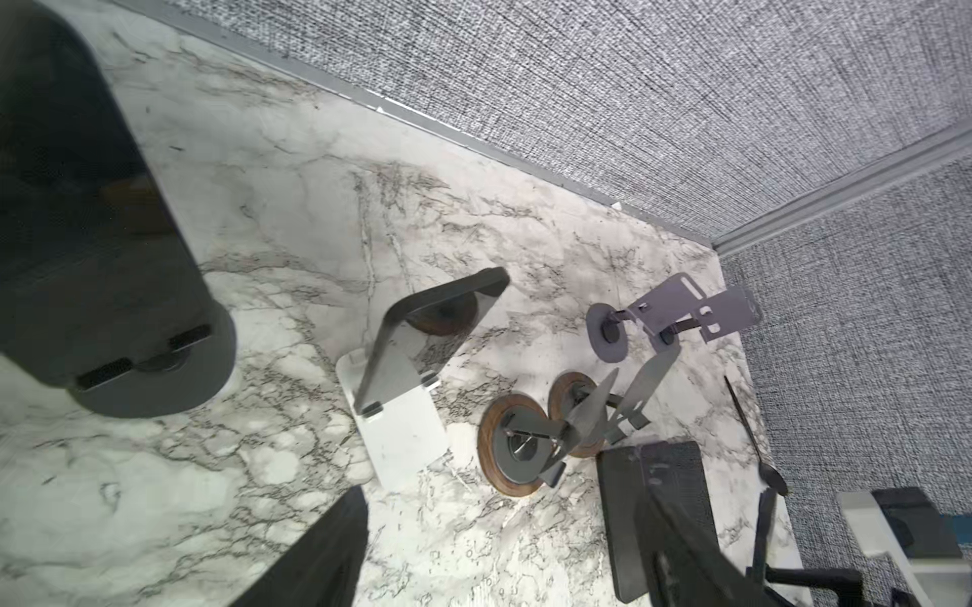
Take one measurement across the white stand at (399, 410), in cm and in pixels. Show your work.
Actual size: about 6.4 cm
Edges: (358, 428), (431, 398)
Size in pixels = sqrt((431 - 358)^2 + (428 - 398)^2) = 79 px
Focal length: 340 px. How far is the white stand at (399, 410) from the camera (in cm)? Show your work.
Depth = focal length * actual size / size in pixels = 340 * 6.4 / 79 = 27.5 cm
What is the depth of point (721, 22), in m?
0.383
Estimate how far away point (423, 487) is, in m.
0.294
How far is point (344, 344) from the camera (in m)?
0.291
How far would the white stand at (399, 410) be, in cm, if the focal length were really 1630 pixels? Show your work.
Depth = focal length * actual size / size in pixels = 1630 * 6.4 / 79 = 132.1 cm
